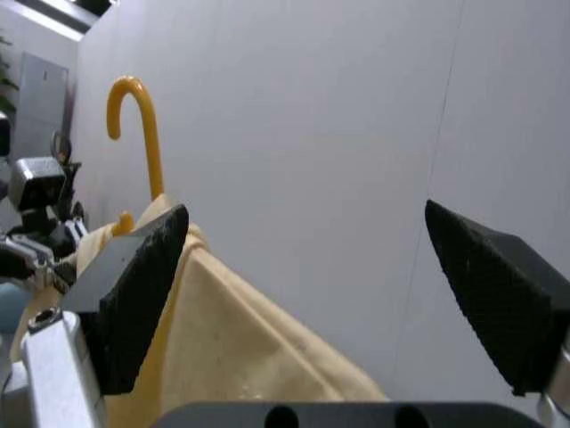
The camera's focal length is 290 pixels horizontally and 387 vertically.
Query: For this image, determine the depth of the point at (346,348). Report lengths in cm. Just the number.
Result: 71.7
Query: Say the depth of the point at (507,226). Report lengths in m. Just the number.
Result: 0.508
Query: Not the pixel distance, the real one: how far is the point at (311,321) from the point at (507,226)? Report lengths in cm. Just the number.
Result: 46.7
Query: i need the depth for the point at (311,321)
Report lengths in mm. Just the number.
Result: 783
